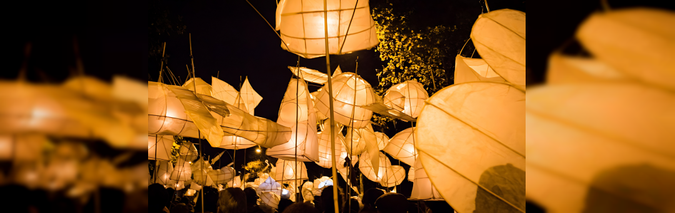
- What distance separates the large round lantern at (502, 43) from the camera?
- Approximately 265.3 cm
